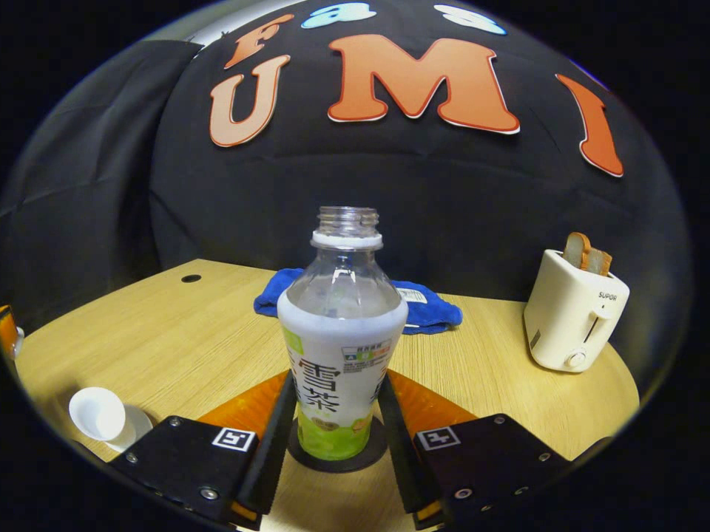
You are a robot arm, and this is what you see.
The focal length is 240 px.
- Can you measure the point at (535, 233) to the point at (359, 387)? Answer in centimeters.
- 41 cm.
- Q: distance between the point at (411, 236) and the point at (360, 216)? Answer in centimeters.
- 34 cm.
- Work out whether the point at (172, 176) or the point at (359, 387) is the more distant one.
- The point at (172, 176).
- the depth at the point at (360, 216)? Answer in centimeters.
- 9 cm.
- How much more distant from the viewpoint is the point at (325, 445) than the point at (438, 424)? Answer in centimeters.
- 4 cm.
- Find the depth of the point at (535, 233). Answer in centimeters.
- 32 cm.
